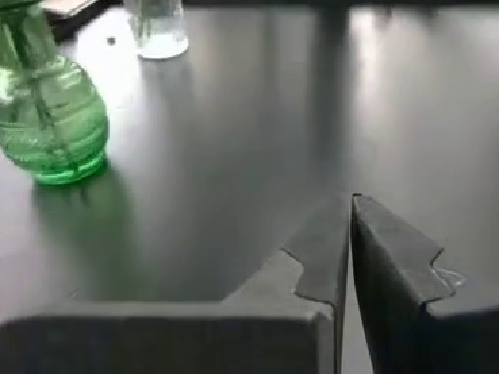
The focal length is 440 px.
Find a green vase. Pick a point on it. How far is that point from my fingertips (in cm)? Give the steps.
Where the fingertips would meet: pixel (350, 212), depth ≈ 11.0 cm
Green vase: pixel (42, 99), depth ≈ 29.3 cm
Forward = object depth − fingertip depth = 29.3 − 11.0 = 18.3 cm
Right of the fingertips ≈ -19.0 cm
Down from the fingertips ≈ -4.4 cm
Distance = √(forward² + right² + down²) = √(18.3² + (-19.0)² + (-4.4)²) = 26.7 cm
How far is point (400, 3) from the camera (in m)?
0.645
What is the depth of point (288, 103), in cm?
41.3
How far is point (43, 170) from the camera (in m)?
0.306
